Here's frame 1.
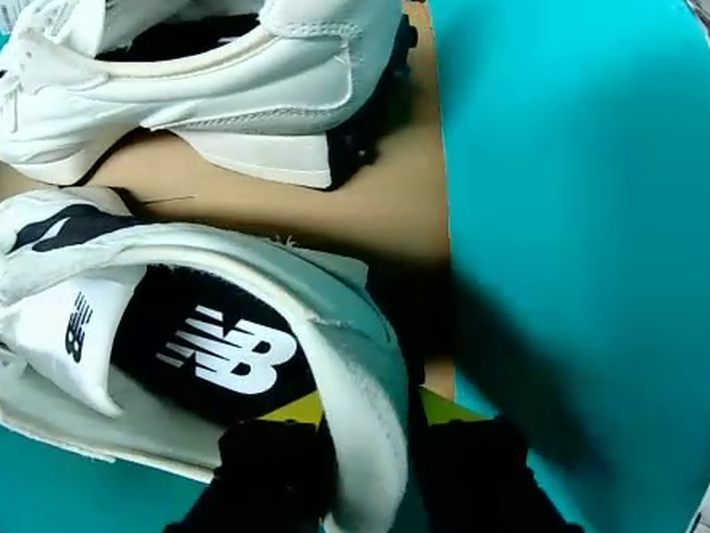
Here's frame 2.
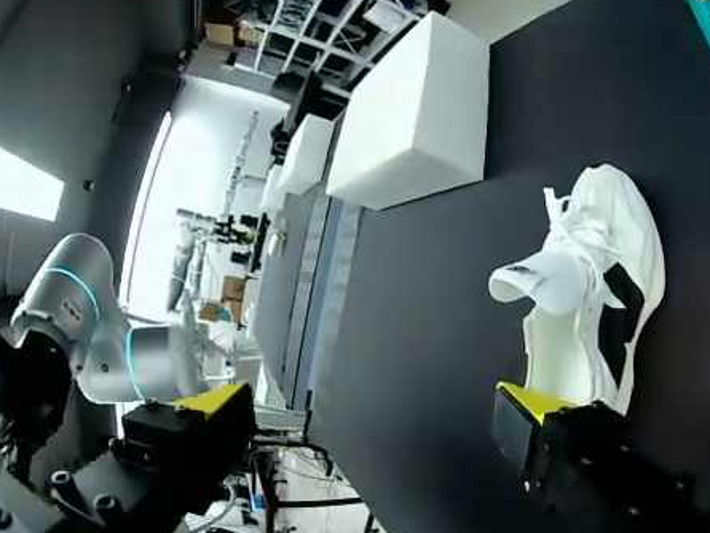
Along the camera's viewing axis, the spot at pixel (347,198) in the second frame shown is 771 mm out.
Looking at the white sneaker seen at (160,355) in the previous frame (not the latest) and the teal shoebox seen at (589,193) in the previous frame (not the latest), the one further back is the white sneaker.
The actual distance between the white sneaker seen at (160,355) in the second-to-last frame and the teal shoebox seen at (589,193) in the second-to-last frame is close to 158 mm.
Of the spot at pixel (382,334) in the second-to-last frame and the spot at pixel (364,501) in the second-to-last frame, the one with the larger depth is the spot at pixel (382,334) in the second-to-last frame.
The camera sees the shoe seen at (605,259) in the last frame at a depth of 223 mm.
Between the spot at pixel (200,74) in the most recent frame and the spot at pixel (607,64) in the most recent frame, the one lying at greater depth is the spot at pixel (200,74) in the most recent frame.
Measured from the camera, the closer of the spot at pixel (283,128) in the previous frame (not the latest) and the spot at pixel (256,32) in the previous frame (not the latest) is the spot at pixel (256,32) in the previous frame (not the latest).
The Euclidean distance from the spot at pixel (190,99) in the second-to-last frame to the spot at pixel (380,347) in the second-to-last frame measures 98 mm.
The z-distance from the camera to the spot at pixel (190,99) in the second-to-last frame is 91 mm.
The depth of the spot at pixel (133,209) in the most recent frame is 3807 mm.
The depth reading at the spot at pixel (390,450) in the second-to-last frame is 71 mm.
